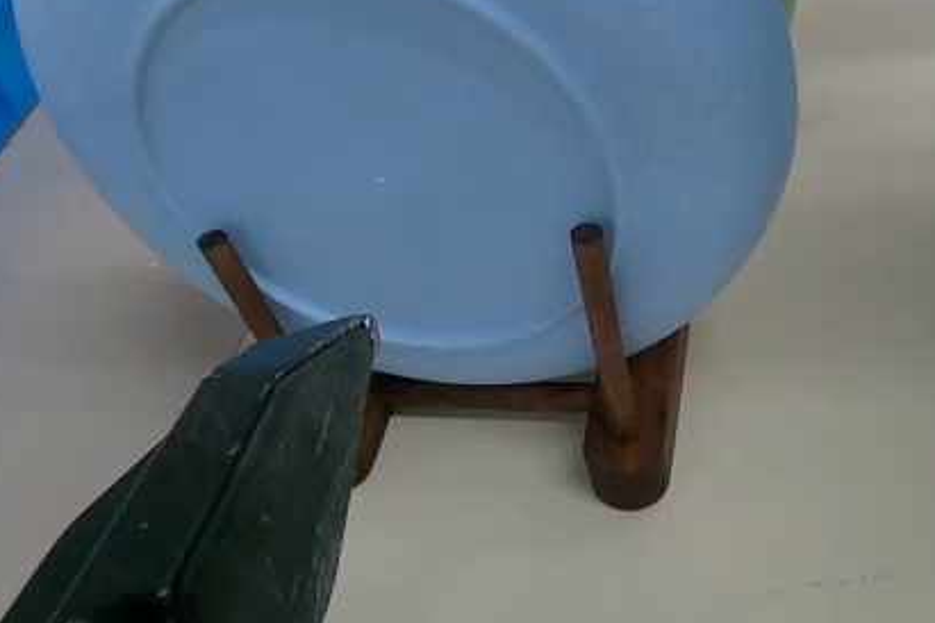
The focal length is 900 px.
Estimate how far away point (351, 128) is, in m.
0.201
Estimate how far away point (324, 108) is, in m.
0.199
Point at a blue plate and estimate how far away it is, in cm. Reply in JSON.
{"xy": [392, 19], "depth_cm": 17.9}
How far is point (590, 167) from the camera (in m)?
0.200
